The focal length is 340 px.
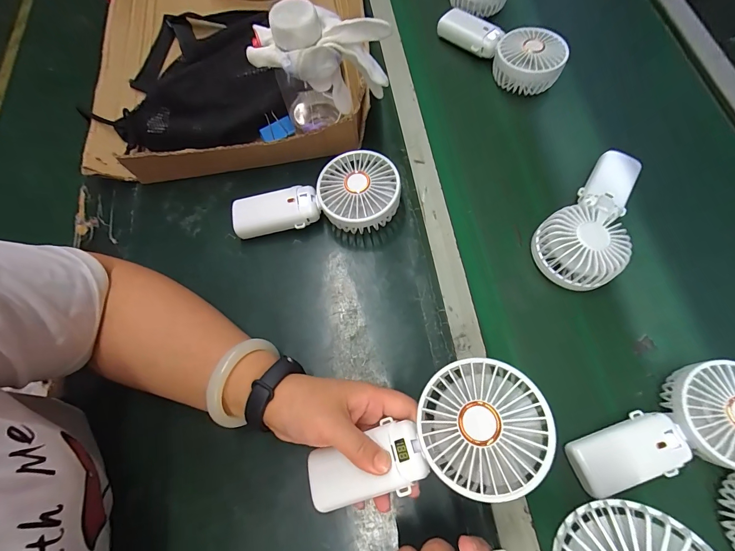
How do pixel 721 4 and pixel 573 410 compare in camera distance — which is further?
pixel 721 4

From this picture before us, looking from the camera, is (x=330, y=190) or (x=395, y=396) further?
(x=330, y=190)

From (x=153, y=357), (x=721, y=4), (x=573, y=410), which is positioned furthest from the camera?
(x=721, y=4)

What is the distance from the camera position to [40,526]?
0.188 metres

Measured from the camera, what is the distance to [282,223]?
1.210ft

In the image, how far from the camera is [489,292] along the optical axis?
0.386 m

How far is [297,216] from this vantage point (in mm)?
367

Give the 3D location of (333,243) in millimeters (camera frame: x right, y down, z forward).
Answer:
(-38, -37, 387)

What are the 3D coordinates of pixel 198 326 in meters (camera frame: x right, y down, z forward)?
(-0.148, 0.045, 0.300)

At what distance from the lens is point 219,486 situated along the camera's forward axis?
30.6cm

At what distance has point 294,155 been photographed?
40.1 centimetres

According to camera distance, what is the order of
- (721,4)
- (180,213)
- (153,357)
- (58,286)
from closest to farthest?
(58,286) → (153,357) → (180,213) → (721,4)

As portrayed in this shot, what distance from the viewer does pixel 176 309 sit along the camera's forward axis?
0.300 meters

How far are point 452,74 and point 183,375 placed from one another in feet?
1.774

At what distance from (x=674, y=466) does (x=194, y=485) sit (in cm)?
41.5

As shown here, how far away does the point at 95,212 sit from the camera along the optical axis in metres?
0.408

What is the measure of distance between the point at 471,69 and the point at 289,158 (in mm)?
309

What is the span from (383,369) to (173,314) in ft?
0.647

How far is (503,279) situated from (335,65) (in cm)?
28.0

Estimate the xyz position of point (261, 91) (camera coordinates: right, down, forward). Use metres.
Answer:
(-0.125, -0.217, 0.403)

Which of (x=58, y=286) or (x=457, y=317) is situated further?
(x=457, y=317)

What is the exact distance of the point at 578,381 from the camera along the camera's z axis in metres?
0.340

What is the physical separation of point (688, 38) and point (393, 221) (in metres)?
0.502
